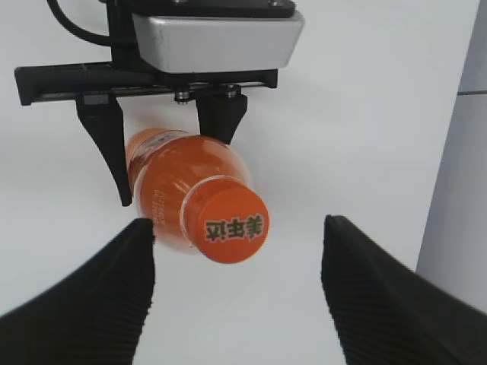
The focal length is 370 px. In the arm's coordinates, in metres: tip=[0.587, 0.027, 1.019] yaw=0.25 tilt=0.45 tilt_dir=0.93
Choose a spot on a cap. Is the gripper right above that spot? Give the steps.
Cap: pixel (227, 222)
Going straight down, the gripper lands at: (227, 233)
Offset right in the picture ≈ 0.000 m
Offset up in the picture ≈ 0.004 m
Picture right, in the arm's axes = (cos(yaw), sin(yaw)) = (cos(0.25), sin(0.25)) = (0.969, 0.247)
Picture up, in the arm's axes = (-sin(yaw), cos(yaw)) = (-0.247, 0.969)
Move = offset right × picture right + offset up × picture up = 0.000 × (0.969, 0.247) + 0.004 × (-0.247, 0.969) = (-0.001, 0.004) m
Target = tip + move = (0.587, 0.027) + (-0.001, 0.004) = (0.586, 0.031) m
Distance to move = √((-0.001)² + 0.004²) = 0.004 m
Lined up (within 0.02 m)? 0.004 < 0.02, so yes
